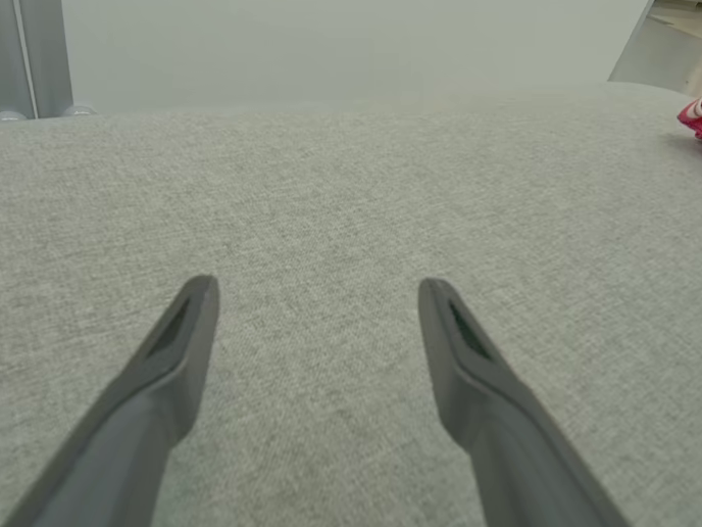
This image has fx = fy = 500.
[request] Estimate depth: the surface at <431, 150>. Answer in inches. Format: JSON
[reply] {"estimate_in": 11.2}
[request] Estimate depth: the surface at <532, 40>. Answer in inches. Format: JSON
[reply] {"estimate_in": 33.5}
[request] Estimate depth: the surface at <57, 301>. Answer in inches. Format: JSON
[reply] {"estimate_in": 5.4}
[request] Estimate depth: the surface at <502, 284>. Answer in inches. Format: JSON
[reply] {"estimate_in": 7.6}
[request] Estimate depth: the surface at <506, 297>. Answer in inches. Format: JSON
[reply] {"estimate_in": 7.4}
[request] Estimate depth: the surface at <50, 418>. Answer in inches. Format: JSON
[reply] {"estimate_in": 4.3}
